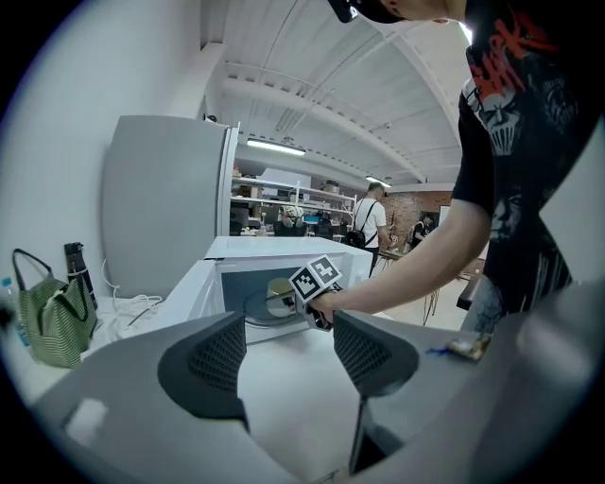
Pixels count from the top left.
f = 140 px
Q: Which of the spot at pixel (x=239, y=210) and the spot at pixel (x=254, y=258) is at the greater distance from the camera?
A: The spot at pixel (x=239, y=210).
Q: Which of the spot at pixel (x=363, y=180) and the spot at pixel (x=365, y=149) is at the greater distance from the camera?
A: The spot at pixel (x=363, y=180).
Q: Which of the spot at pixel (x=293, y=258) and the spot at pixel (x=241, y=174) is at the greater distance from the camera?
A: The spot at pixel (x=241, y=174).
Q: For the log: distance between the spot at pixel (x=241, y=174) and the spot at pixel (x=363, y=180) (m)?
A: Roughly 4.16 metres.
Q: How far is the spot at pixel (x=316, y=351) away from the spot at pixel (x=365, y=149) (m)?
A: Roughly 4.04 metres.
